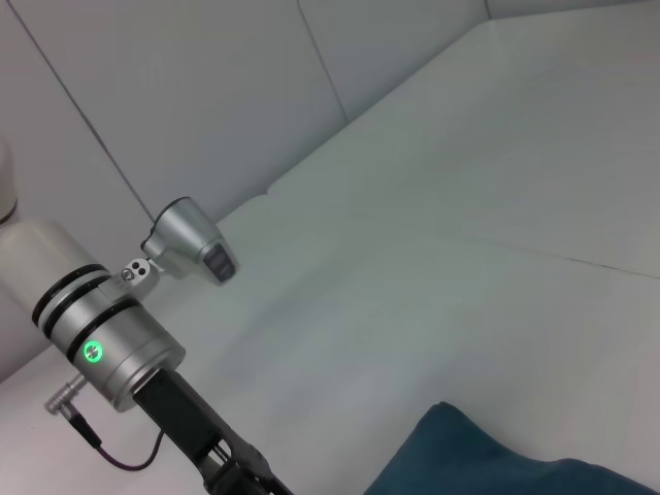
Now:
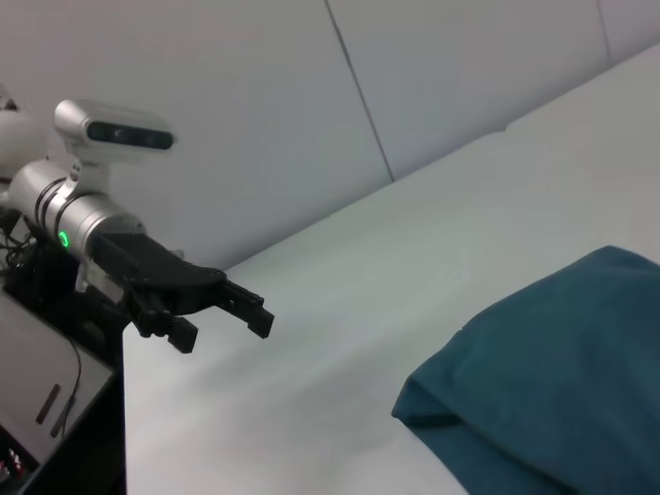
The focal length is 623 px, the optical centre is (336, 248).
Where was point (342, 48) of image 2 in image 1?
[98, 140]
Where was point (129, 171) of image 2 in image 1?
out of view
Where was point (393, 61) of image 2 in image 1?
[151, 144]
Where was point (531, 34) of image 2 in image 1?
[274, 106]
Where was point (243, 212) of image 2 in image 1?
[20, 313]
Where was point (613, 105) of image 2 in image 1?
[350, 162]
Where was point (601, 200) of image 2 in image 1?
[345, 253]
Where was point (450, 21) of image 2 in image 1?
[198, 103]
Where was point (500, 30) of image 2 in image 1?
[246, 105]
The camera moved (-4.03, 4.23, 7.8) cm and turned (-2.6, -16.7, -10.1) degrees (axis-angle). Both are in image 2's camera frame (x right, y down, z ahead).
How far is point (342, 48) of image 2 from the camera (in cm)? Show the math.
Same point in image 1: (98, 140)
Lens distortion: small
With the camera's turn undone = (98, 140) rotated by (2.6, 16.7, 10.1) degrees = (311, 95)
Parallax in y = 95 - 48 = 47 px
Pixels from centre = 95 - 248 = -153 px
Depth = (focal length × move down - pixels from centre × move ahead) / parallax = (623 × 4.23 - (-153) × 7.8) / 47 = (2635.29 - (-1193.4)) / 47 = 3828.69 / 47 = 81.5 cm
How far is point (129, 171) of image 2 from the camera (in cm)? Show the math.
Same point in image 1: out of view, so can't triangulate
Depth ≈ 78.2 cm
